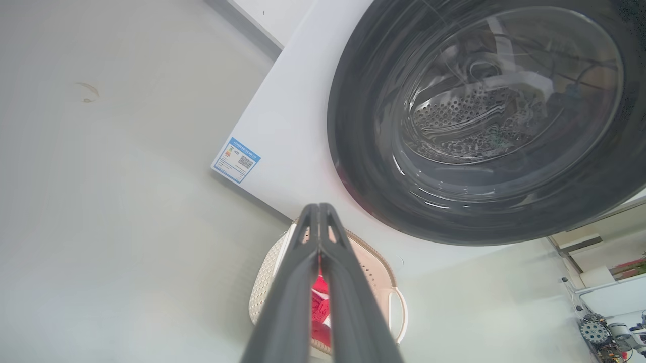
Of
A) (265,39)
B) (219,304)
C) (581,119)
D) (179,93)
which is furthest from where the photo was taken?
(265,39)

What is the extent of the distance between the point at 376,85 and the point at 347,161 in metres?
0.122

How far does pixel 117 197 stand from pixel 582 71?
744 mm

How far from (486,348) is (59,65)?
1.540 meters

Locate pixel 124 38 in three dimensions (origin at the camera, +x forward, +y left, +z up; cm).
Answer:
(63.6, 53.7, 41.1)

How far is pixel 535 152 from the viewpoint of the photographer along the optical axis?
0.387 m

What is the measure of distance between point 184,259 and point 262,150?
0.829ft

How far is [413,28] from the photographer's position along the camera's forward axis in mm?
294

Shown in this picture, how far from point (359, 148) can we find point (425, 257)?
0.380 meters

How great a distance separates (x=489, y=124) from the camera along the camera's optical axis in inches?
15.47

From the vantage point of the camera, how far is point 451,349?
2.626 ft

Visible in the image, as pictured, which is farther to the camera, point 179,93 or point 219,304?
point 179,93

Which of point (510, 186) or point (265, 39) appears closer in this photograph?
point (510, 186)

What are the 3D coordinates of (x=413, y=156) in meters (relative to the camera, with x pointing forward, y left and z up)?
(0.436, -0.156, 0.061)

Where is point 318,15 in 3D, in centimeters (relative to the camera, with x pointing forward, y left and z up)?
(31.9, 0.8, 23.0)

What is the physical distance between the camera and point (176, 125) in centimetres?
60.2

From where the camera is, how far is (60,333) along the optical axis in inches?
12.16

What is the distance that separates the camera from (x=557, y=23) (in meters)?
0.270

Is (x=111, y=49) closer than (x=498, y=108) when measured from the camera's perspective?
No

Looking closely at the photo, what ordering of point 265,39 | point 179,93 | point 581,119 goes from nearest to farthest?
1. point 581,119
2. point 179,93
3. point 265,39

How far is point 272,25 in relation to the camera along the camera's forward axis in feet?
3.151

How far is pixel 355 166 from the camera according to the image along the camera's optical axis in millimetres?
413

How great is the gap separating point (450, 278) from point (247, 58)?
1185 millimetres
